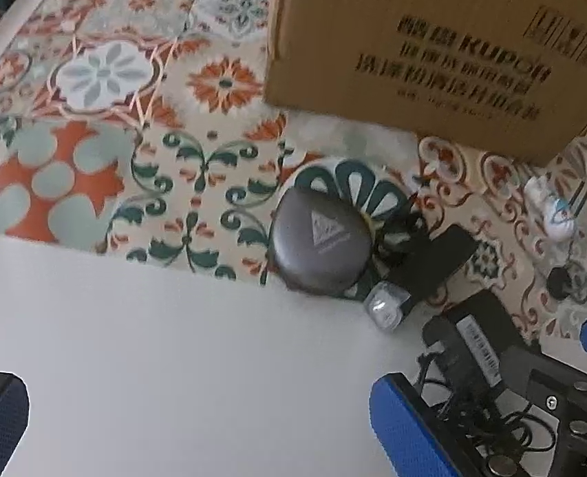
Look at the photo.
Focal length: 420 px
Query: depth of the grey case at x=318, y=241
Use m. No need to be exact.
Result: Looks like 0.21 metres.
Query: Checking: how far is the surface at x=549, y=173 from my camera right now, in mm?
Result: About 302 millimetres from the camera.
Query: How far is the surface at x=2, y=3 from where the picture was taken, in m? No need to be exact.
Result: Estimated at 0.93 metres.
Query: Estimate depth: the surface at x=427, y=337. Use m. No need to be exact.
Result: Around 0.21 metres.
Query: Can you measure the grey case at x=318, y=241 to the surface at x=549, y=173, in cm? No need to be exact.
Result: Looks like 23 centimetres.
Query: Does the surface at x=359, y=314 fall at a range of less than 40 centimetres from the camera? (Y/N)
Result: Y
